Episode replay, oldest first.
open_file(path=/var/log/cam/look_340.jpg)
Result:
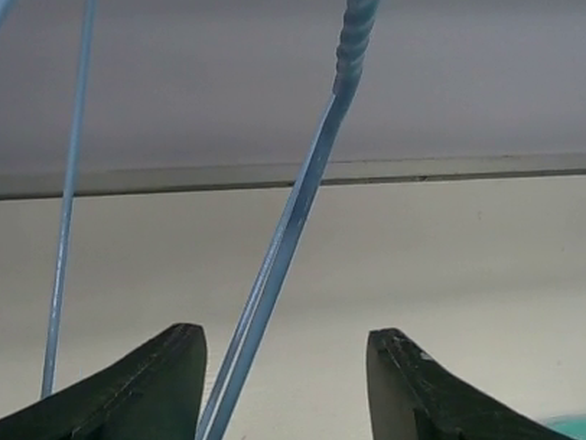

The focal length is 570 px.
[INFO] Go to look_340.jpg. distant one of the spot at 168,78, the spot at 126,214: spot at 126,214
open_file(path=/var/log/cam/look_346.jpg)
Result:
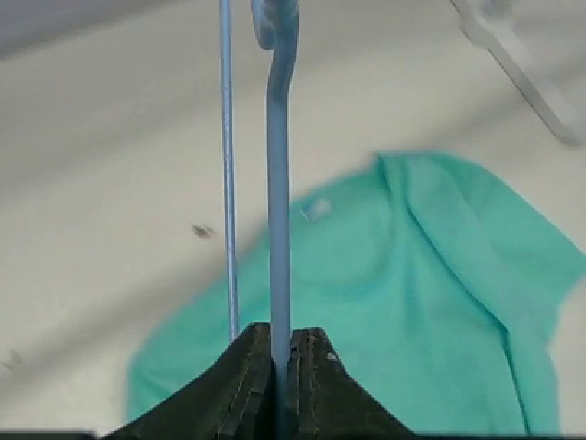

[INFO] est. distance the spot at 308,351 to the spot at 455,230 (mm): 469
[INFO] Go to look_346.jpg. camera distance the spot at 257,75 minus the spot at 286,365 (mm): 518
